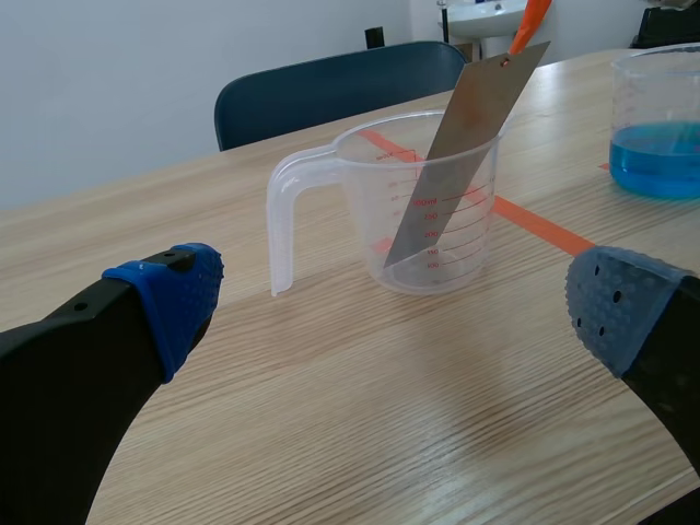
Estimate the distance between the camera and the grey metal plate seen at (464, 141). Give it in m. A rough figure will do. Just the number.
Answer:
0.19
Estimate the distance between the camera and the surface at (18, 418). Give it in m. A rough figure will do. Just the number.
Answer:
0.06
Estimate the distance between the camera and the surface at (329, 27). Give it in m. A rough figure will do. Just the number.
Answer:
1.71
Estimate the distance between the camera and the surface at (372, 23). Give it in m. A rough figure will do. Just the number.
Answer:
1.92
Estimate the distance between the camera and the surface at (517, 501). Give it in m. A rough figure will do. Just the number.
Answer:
0.15
